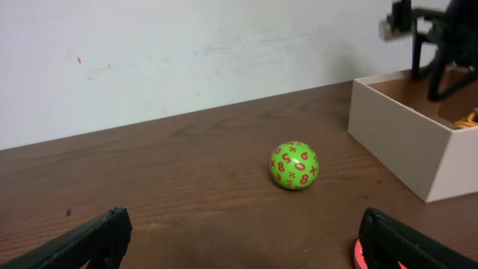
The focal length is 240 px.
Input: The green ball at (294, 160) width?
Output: About 0.063 m
